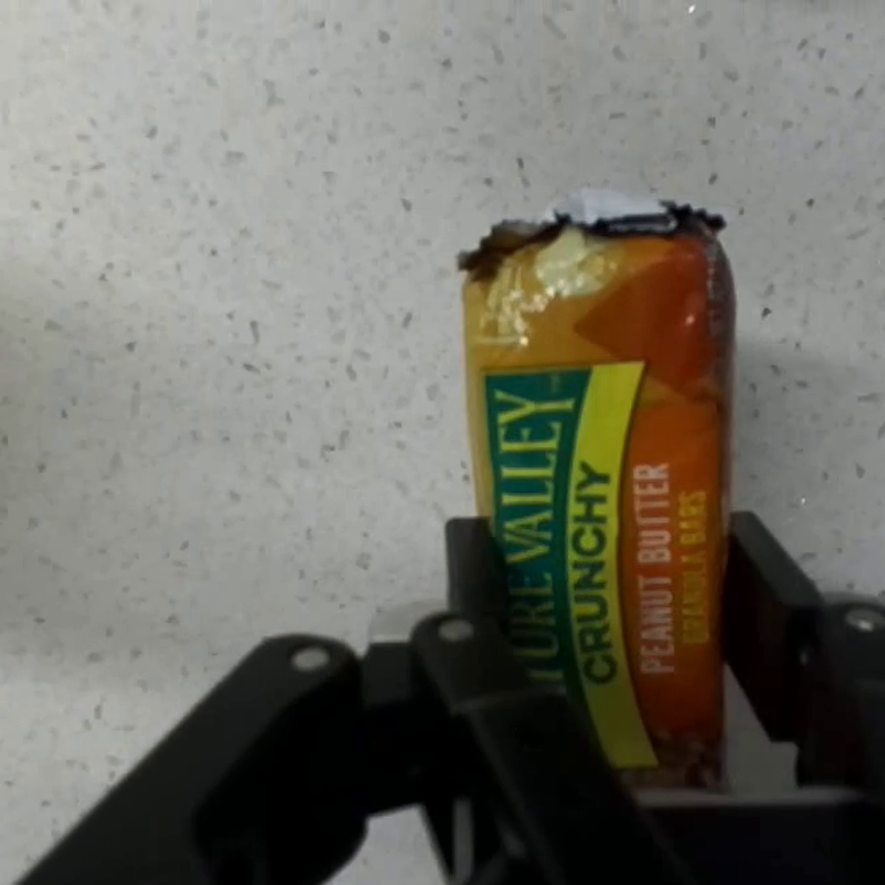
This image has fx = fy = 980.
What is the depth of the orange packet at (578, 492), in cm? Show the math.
True span: about 3.8 cm
Edge pixels: (476, 492), (728, 492)
Span in pixels = 728 - 476 = 252 px
Distance from the camera = focal length * true span / span in pixels = 980 * 3.8 / 252 = 14.8 cm
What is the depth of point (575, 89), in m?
0.21
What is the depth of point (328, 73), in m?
0.21
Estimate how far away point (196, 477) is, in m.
0.24
